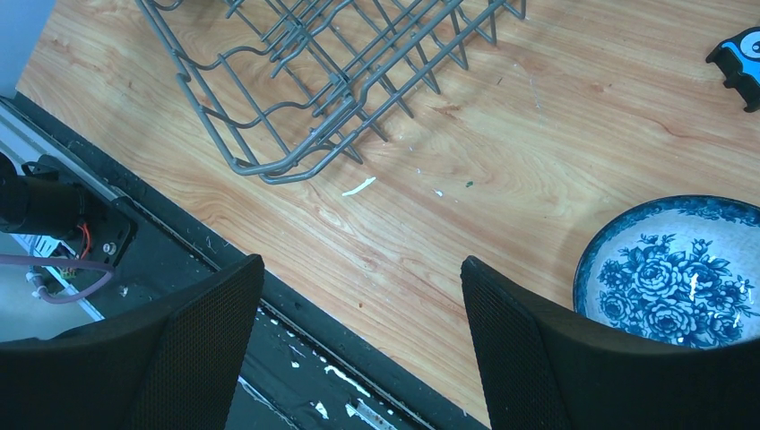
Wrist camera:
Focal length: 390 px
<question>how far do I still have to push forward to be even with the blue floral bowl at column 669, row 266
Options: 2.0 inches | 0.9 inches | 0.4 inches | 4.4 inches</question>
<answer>2.0 inches</answer>
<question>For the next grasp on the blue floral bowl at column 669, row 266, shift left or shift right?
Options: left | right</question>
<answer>right</answer>
